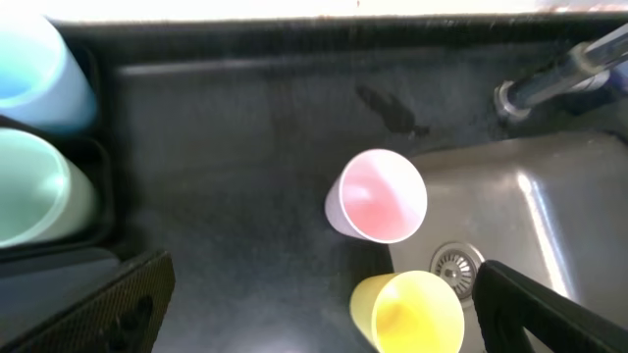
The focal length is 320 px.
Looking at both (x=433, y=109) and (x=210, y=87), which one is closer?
(x=210, y=87)

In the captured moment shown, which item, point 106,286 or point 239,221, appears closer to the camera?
point 106,286

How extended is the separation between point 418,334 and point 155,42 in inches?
13.85

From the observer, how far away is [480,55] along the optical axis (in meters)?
0.435

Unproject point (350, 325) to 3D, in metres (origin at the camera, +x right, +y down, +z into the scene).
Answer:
(0.043, 0.144, 0.308)

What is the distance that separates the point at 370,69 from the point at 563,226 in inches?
12.98

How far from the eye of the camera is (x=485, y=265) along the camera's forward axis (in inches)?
3.46

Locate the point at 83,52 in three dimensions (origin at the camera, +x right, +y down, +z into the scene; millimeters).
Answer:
(-195, -109, 275)

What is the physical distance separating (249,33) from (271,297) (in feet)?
0.828

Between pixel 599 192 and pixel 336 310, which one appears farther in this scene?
pixel 599 192

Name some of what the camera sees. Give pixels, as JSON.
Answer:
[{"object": "yellow cup", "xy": [407, 314]}, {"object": "pink cup", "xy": [378, 196]}]

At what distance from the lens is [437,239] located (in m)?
0.357

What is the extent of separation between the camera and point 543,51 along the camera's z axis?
0.465m

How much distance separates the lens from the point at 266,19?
297 millimetres

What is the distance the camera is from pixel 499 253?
1.236 ft

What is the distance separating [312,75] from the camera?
36.0cm

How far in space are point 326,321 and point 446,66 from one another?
0.347 metres

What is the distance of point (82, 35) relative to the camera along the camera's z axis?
26.3 cm
